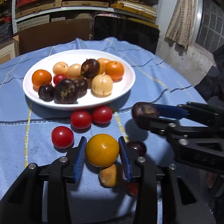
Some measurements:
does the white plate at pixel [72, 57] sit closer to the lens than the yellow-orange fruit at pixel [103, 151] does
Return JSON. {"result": false}
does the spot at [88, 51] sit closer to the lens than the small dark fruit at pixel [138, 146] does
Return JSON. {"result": false}
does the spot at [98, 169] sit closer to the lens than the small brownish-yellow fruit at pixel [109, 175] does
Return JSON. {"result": false}
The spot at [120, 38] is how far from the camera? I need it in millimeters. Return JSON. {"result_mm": 2203}
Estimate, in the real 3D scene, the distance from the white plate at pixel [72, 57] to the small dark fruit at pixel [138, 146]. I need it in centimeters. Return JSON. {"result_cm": 30}
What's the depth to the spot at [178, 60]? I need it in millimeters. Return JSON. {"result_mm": 1174}
